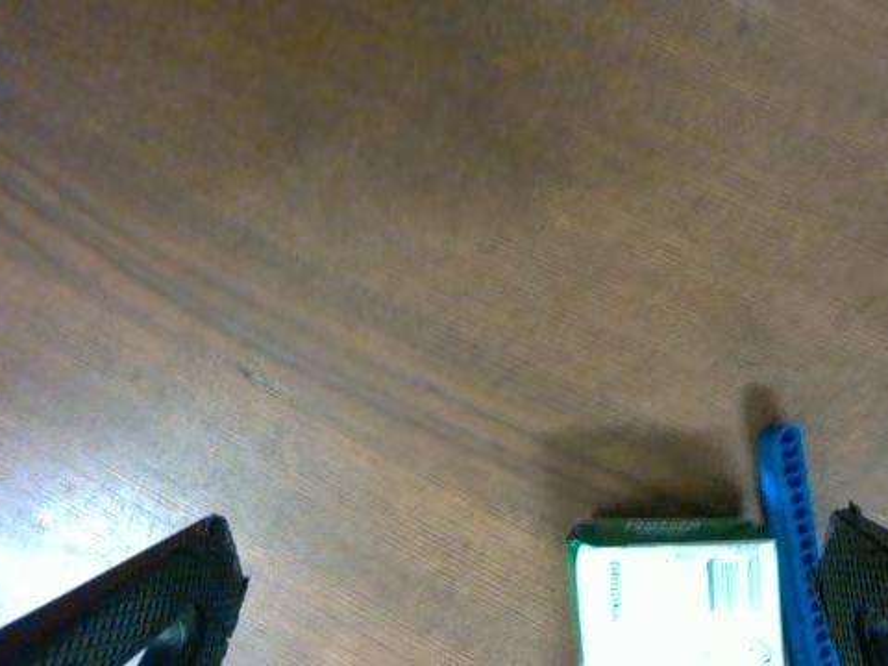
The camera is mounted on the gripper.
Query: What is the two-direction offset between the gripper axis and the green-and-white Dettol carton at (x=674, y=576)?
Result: The gripper should go 3.7 centimeters to the right and 5.4 centimeters down.
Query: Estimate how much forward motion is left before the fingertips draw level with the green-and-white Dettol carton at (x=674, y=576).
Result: 4.2 centimeters ahead.
